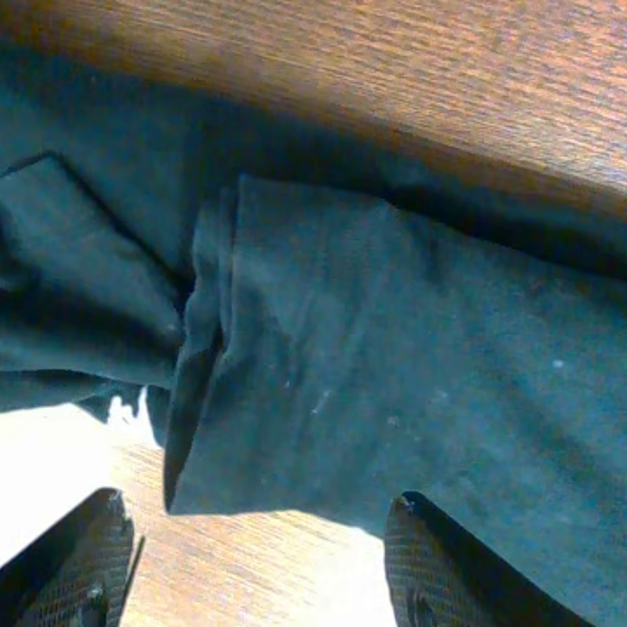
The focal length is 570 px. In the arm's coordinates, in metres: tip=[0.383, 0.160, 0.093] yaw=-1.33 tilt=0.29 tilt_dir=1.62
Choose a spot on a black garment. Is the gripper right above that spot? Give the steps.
Black garment: pixel (387, 359)
Spot straight below the gripper: (329, 342)
Gap right in the picture ≈ 0.016 m
Gap up in the picture ≈ -0.004 m
Picture right, in the arm's axes = (cos(yaw), sin(yaw)) = (cos(-1.33), sin(-1.33)) = (0.238, -0.971)
Picture up, in the arm's axes = (-sin(yaw), cos(yaw)) = (0.971, 0.238)
Move = gap right × picture right + gap up × picture up = 0.016 × (0.238, -0.971) + (-0.004) × (0.971, 0.238) = (0.000, -0.016) m
New position = tip + move = (0.383, 0.160) + (0.000, -0.016) = (0.383, 0.144) m
Distance to move = √(0.000² + (-0.016)²) = 0.016 m
Lined up (within 0.02 m)? 0.016 < 0.02, so yes
